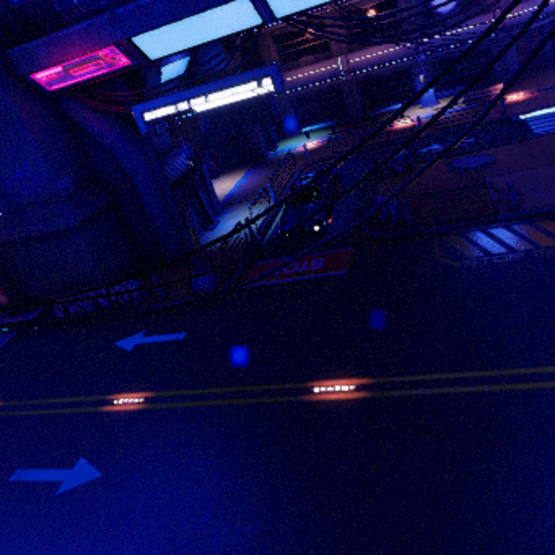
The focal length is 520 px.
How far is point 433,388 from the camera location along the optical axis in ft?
40.8

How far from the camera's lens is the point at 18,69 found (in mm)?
18688

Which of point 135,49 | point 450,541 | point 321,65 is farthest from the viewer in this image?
point 321,65

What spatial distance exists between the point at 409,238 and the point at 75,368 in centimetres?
1266

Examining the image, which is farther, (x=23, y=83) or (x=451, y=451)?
(x=23, y=83)

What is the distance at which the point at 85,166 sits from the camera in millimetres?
22157

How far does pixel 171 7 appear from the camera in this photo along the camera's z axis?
16.2 meters

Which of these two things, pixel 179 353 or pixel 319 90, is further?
pixel 319 90

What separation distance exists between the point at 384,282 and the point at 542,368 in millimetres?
5925

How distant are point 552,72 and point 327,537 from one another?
108ft

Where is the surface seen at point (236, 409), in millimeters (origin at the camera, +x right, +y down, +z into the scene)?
(-1078, 3307, 13883)

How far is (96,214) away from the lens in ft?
71.9

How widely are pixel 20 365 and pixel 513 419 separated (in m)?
16.8

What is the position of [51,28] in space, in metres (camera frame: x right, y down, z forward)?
(-8.41, -9.28, 18.25)

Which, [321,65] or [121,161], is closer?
[121,161]

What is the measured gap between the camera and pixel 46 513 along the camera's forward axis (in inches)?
502

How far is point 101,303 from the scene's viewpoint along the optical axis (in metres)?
21.3

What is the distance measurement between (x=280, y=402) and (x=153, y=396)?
4.12m

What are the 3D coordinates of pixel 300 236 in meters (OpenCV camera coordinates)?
(0.94, -1.86, 22.25)

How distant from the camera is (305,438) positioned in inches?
485

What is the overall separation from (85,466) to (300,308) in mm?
7619

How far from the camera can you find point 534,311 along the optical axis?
1366 centimetres

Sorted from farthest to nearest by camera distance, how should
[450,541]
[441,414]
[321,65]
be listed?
1. [321,65]
2. [441,414]
3. [450,541]
